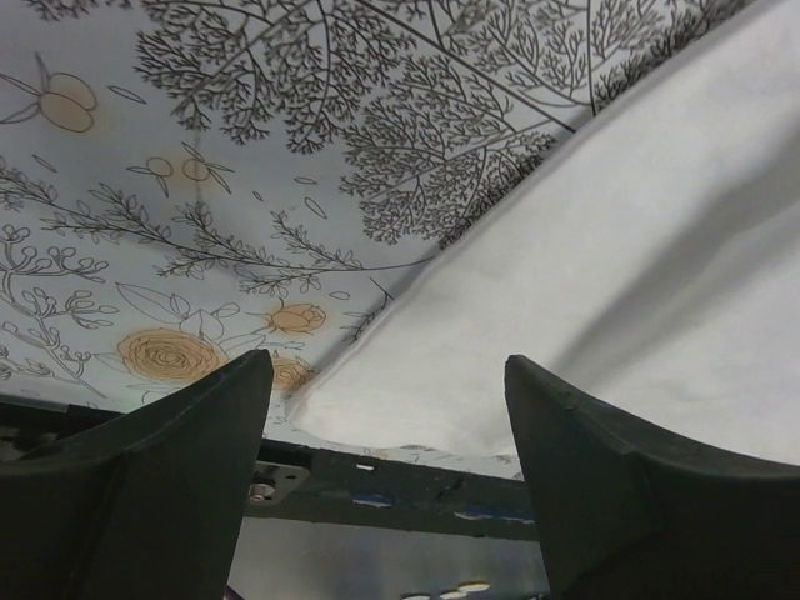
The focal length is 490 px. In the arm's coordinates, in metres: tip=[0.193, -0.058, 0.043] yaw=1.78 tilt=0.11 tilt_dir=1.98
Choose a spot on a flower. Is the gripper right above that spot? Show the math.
Flower: at (295, 318)
Going straight down, the gripper lands at: (377, 291)
Gap right in the picture ≈ -0.029 m
Gap up in the picture ≈ -0.013 m
Picture right, in the arm's axes = (cos(yaw), sin(yaw)) = (cos(1.78), sin(1.78)) = (-0.208, 0.978)
Picture up, in the arm's axes = (-sin(yaw), cos(yaw)) = (-0.978, -0.208)
Move = gap right × picture right + gap up × picture up = -0.029 × (-0.208, 0.978) + (-0.013) × (-0.978, -0.208) = (0.019, -0.026) m
Goal = tip + move = (0.193, -0.058) + (0.019, -0.026) = (0.212, -0.084) m
Distance to move = √(0.019² + (-0.026)²) = 0.032 m
Lined up (within 0.02 m)? 0.032 ≥ 0.02, so no
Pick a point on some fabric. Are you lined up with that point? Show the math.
Fabric: at (638, 269)
Going straight down, the gripper lands at: (377, 291)
Gap right in the picture ≈ 0.088 m
Gap up in the picture ≈ 0.007 m
Picture right, in the arm's axes = (cos(yaw), sin(yaw)) = (cos(1.78), sin(1.78)) = (-0.208, 0.978)
Picture up, in the arm's axes = (-sin(yaw), cos(yaw)) = (-0.978, -0.208)
Move = gap right × picture right + gap up × picture up = 0.088 × (-0.208, 0.978) + 0.007 × (-0.978, -0.208) = (-0.025, 0.085) m
Goal = tip + move = (0.193, -0.058) + (-0.025, 0.085) = (0.168, 0.027) m
Distance to move = √((-0.025)² + 0.085²) = 0.089 m
Lined up (within 0.02 m)? 0.089 ≥ 0.02, so no
